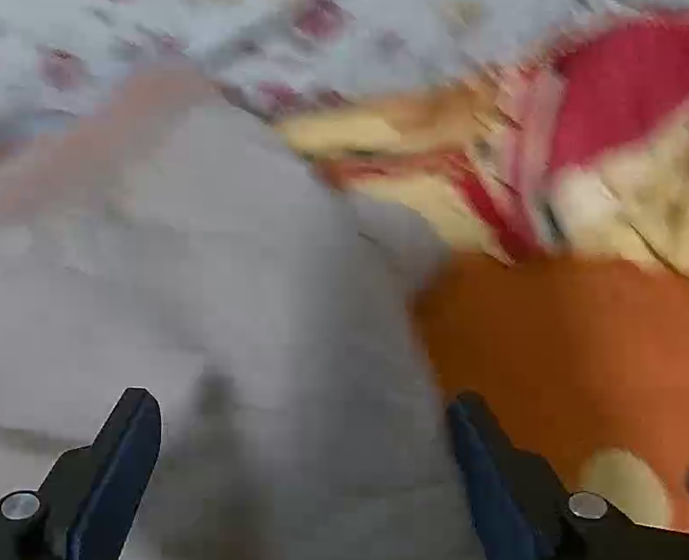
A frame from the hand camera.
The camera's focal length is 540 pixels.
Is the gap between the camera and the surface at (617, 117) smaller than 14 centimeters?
No.
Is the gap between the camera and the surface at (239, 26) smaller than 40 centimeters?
Yes.
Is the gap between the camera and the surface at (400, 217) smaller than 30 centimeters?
Yes.
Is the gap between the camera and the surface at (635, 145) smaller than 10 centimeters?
No.
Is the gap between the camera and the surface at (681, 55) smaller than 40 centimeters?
Yes.
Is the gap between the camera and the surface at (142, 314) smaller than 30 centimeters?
Yes.
